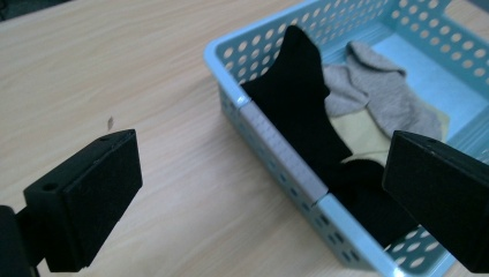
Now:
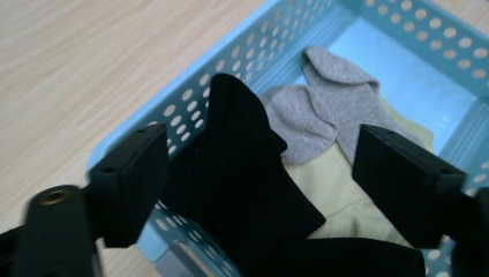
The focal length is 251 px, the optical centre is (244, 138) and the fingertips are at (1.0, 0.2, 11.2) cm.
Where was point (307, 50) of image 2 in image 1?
[351, 42]
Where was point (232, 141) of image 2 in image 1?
[293, 71]
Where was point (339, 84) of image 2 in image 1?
[374, 70]
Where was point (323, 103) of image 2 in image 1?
[359, 78]
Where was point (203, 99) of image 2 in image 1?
[276, 45]
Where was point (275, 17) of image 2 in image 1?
[335, 3]
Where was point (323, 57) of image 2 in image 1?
[364, 48]
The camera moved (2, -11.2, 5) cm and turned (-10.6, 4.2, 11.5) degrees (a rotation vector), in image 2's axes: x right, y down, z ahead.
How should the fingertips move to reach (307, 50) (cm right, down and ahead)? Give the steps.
Same point in image 1: (351, 42)
Lens distortion: small
Without the rotation = (351, 42) rotated by (10.6, -4.2, -11.5) degrees = (312, -32)
Shift in y = -32 − 50 = -82 px
Pixels from centre = -32 − 138 = -170 px
Depth = (focal length × move down − pixels from centre × move ahead) ÷ shift = (251 × (-11.2) − (-170) × 5) ÷ (-82) = (-2811.2 − (-850)) ÷ (-82) = -1961.2 ÷ (-82) = 23.9 cm
Right of the camera = (x − centre x) × depth ÷ focal length = (307 − 244) × 23.9 ÷ 251 = 6.0 cm
Down from the camera = (y − centre y) × depth ÷ focal length = (50 − 138) × 23.9 ÷ 251 = -8.4 cm
Offset = (right, down, depth) − fingertips = (6.0, -8.4, 23.9) − (1.0, 0.2, 11.2) = (5.0, -8.6, 12.7) cm
If I closed now, would that point be between the fingertips? no
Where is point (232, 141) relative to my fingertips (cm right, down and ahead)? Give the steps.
Same point in image 1: (293, 71)
Lens distortion: small
Without the rotation = (293, 71) rotated by (10.6, -4.2, -11.5) degrees = (257, 12)
Shift in y = 12 − 141 = -129 px
Pixels from centre = 12 − 138 = -126 px
Depth = (focal length × move down − pixels from centre × move ahead) ÷ shift = (251 × (-11.2) − (-126) × 5) ÷ (-129) = (-2811.2 − (-630)) ÷ (-129) = -2181.2 ÷ (-129) = 16.9 cm
Right of the camera = (x − centre x) × depth ÷ focal length = (232 − 244) × 16.9 ÷ 251 = -0.8 cm
Down from the camera = (y − centre y) × depth ÷ focal length = (141 − 138) × 16.9 ÷ 251 = 0.2 cm
Offset = (right, down, depth) − fingertips = (-0.8, 0.2, 16.9) − (1.0, 0.2, 11.2) = (-1.8, 0.0, 5.7) cm
If I closed now, would that point be between the fingertips? no
